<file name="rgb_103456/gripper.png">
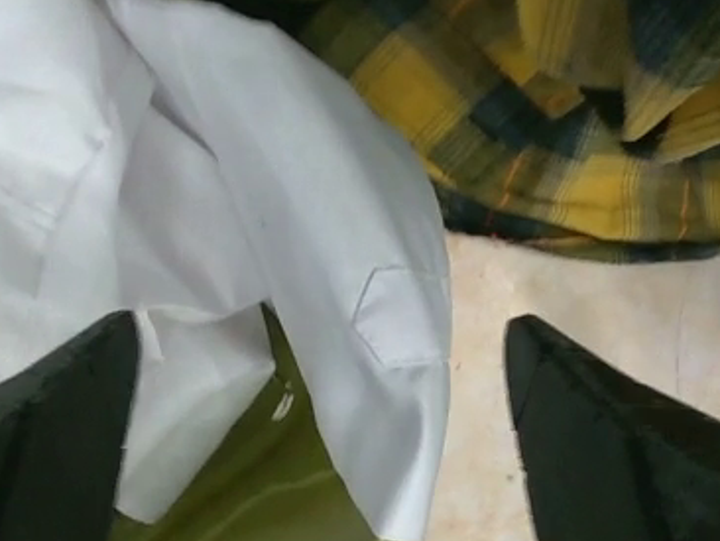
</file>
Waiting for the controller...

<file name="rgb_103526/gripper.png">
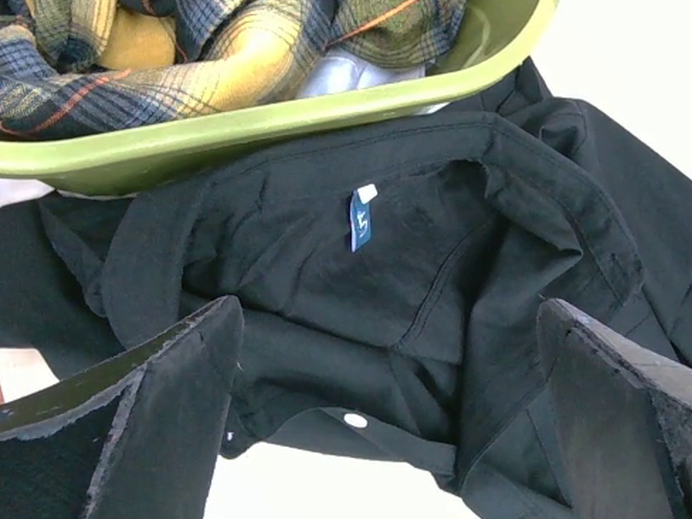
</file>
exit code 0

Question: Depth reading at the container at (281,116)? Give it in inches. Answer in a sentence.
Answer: From where the picture was taken, the container at (281,116) is about 7.5 in away.

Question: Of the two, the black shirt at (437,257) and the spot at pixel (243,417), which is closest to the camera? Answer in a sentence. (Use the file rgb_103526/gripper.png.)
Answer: Of the black shirt at (437,257) and the spot at pixel (243,417), the camera is closer to the spot at pixel (243,417).

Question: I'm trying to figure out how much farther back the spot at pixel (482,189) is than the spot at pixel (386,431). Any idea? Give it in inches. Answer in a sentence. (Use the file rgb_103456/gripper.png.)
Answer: The spot at pixel (482,189) is farther from the camera than the spot at pixel (386,431) by 6.4 in.

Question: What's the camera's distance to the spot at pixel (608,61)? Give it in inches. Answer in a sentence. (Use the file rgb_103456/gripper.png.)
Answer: Measured from the camera, the spot at pixel (608,61) is 8.4 in away.

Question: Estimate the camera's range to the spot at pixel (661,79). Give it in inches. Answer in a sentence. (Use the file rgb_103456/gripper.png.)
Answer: The z-distance from the camera to the spot at pixel (661,79) is 6.7 in.

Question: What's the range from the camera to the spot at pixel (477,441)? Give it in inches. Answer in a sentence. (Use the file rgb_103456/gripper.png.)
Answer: The spot at pixel (477,441) appears at a camera distance of 15.8 in.

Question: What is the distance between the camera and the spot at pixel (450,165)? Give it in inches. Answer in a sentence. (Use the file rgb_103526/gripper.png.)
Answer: From the lens, the spot at pixel (450,165) is about 13.7 in away.

